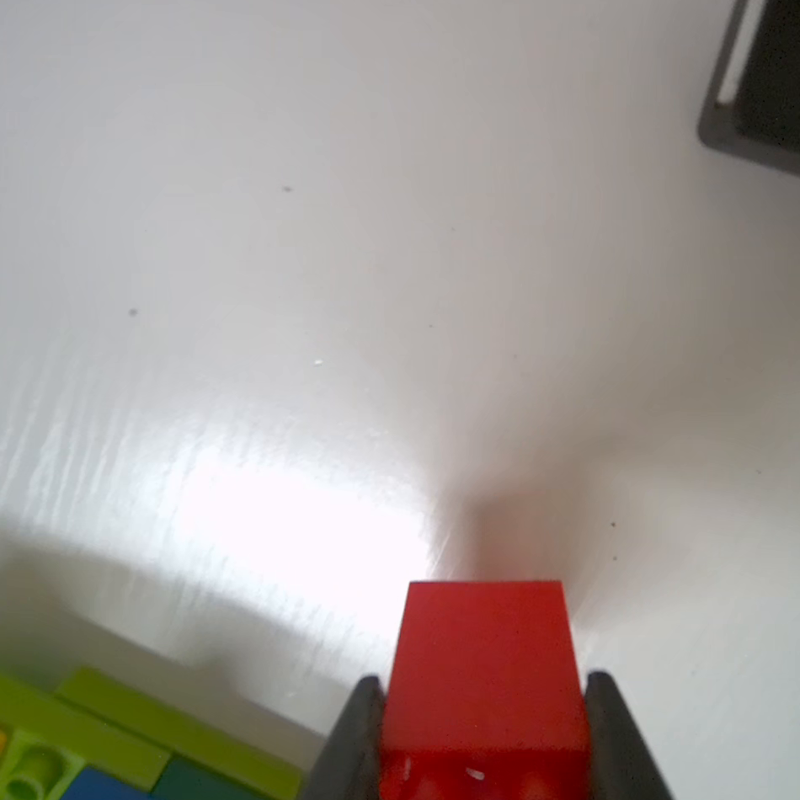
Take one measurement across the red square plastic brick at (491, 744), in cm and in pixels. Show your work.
Real span ≈ 2.9 cm
Edge pixels: (381, 744), (589, 744)
Apparent span = 589 - 381 = 208 px
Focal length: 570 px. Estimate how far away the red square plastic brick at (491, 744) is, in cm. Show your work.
Distance = focal length * real span / apparent span = 570 * 2.9 / 208 = 7.9 cm
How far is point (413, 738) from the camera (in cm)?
8.0
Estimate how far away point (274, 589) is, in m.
0.134
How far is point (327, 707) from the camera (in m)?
0.144
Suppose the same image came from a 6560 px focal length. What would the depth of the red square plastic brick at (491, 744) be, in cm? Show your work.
Distance = focal length * real span / apparent span = 6560 * 2.9 / 208 = 91.5 cm
